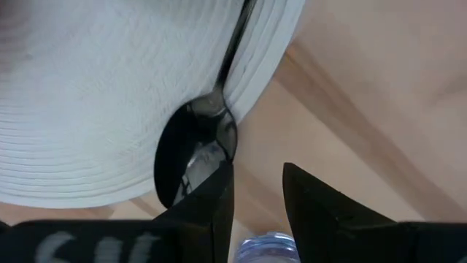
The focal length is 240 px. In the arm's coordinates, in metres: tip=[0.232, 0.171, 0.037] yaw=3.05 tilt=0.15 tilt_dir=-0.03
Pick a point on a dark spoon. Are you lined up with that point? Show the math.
Dark spoon: at (197, 145)
Where the gripper would land: (261, 132)
Error right in the image ≈ -0.035 m
Error up in the image ≈ 0.002 m
Image right, in the arm's axes = (cos(yaw), sin(yaw)) = (cos(3.05), sin(3.05)) = (-0.996, 0.091)
Image up, in the arm's axes = (-sin(yaw), cos(yaw)) = (-0.091, -0.996)
Move = error right × image right + error up × image up = -0.035 × (-0.996, 0.091) + 0.002 × (-0.091, -0.996) = (0.035, -0.005) m
New position = tip + move = (0.232, 0.171) + (0.035, -0.005) = (0.267, 0.166) m
Length of the move = √(0.035² + (-0.005)²) = 0.035 m
Lined up (within 0.02 m)? 0.035 ≥ 0.02, so no
